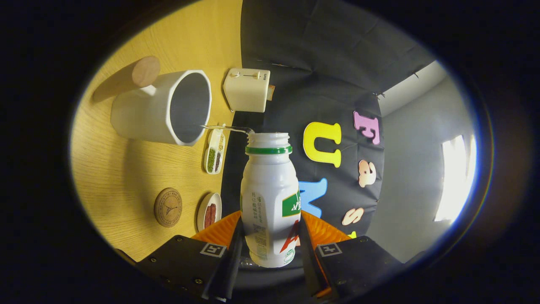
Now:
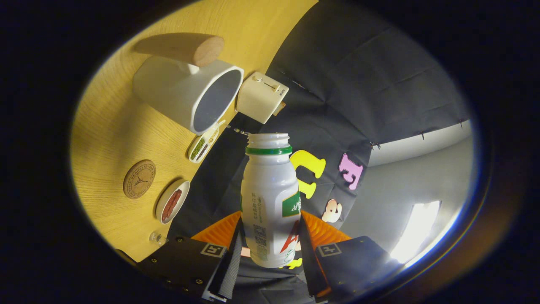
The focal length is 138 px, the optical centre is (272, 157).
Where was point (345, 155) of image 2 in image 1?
[355, 113]
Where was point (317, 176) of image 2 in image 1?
[337, 142]
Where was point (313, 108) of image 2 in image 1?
[303, 80]
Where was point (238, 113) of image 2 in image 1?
[236, 112]
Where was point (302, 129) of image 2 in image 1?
[304, 103]
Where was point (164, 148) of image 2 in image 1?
[178, 172]
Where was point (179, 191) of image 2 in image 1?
[212, 206]
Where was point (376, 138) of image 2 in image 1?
[377, 88]
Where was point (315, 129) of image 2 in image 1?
[315, 99]
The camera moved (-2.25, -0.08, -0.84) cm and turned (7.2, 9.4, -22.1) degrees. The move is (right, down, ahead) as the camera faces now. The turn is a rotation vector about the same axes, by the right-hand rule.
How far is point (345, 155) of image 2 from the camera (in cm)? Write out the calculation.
Match in image 1: (355, 113)
Lens distortion: too large to triangulate
Depth by eye ≈ 107.0 cm
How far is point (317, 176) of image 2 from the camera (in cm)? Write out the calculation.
Match in image 1: (337, 142)
Lens distortion: too large to triangulate
Depth by eye ≈ 96.1 cm
